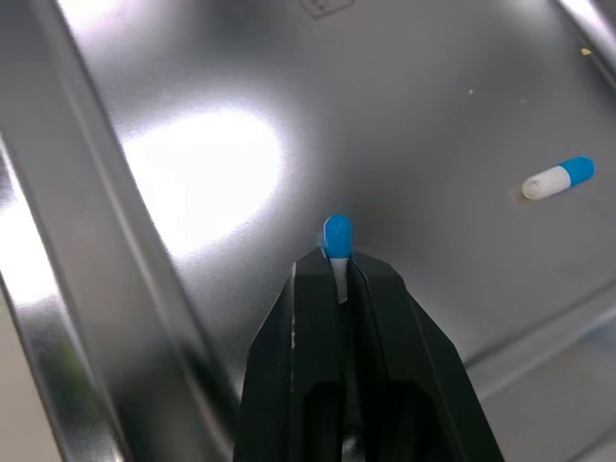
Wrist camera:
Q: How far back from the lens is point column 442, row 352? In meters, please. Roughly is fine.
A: I'd estimate 0.07 meters.
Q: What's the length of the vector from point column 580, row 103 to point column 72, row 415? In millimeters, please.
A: Close to 178 millimeters.
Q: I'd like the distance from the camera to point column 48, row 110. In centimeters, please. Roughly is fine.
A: The depth is 11 centimeters.
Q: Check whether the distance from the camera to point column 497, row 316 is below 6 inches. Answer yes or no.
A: yes
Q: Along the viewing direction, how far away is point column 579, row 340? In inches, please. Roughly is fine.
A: Roughly 4 inches.
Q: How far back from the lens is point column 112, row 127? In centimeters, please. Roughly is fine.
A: It's about 11 centimeters away.
